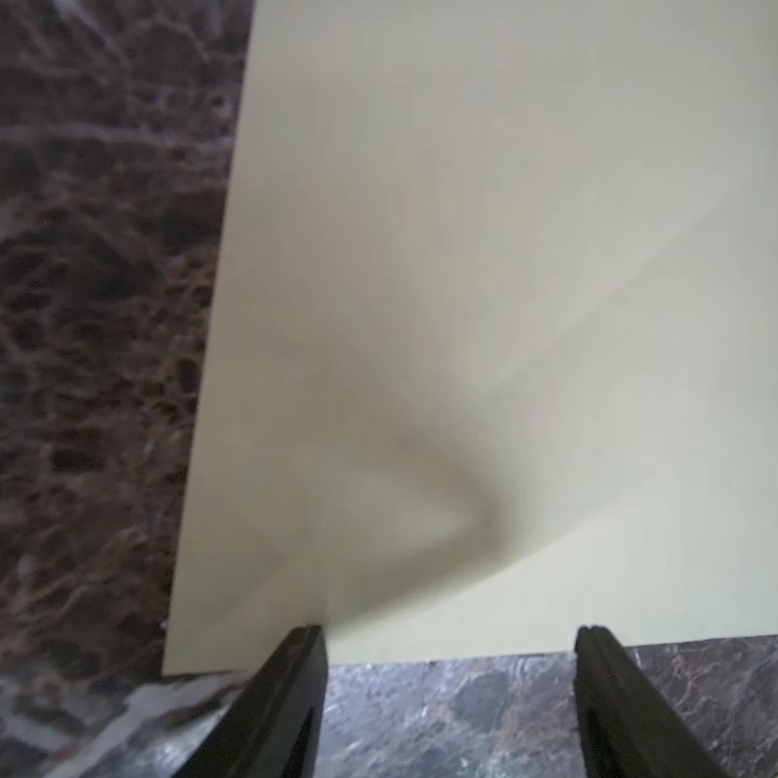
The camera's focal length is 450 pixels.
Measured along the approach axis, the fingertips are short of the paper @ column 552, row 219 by 51 mm.
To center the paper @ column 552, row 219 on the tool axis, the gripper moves 25 mm right and 75 mm up.
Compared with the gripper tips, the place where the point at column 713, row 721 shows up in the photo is lower.
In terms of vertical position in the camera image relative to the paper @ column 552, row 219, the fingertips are further down.
